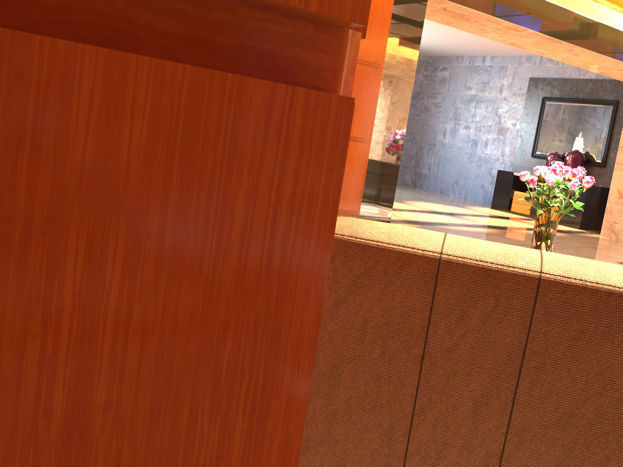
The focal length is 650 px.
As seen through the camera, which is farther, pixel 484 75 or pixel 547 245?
pixel 484 75

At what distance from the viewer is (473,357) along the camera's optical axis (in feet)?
3.26

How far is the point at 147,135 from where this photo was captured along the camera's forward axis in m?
0.38

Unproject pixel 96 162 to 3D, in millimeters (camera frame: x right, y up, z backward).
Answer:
(-121, 40, -367)

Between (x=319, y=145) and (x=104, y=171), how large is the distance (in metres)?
0.15

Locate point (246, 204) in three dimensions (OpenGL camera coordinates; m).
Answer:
(-0.04, 0.02, -0.43)

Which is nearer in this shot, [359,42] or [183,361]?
[183,361]

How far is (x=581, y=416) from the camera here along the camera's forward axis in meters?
0.97

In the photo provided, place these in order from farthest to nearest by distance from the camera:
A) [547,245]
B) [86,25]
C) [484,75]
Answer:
1. [484,75]
2. [547,245]
3. [86,25]

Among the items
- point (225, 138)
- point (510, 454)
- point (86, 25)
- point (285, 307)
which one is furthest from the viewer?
point (510, 454)

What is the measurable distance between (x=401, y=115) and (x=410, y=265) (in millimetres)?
6452

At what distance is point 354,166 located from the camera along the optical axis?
22.9 ft

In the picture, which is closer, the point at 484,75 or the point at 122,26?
the point at 122,26

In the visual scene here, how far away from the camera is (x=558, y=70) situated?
13.7 meters

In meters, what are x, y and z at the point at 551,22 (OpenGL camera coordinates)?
(3.07, 2.70, -8.18)

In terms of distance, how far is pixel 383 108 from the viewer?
707 cm

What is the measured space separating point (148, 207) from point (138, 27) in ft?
0.35

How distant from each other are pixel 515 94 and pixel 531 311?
1467 centimetres

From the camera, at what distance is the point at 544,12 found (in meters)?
8.07

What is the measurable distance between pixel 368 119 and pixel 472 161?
924 centimetres

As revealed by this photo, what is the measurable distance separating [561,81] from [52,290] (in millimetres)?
14671

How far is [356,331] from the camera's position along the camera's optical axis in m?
1.04

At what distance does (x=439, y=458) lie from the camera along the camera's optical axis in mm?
1051
